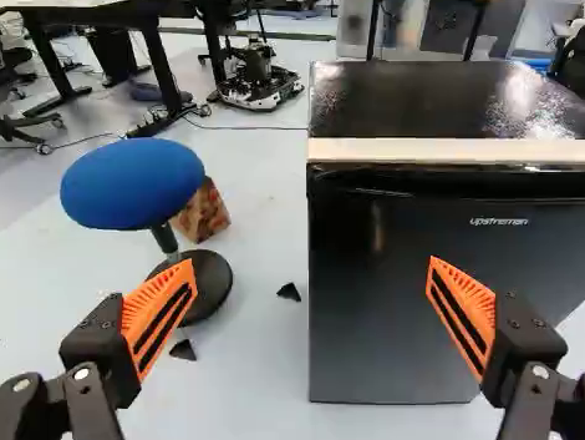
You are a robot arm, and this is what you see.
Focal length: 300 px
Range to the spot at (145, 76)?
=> 286.3 cm.
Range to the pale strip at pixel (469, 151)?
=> 34.1 cm.
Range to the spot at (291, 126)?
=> 201.8 cm.
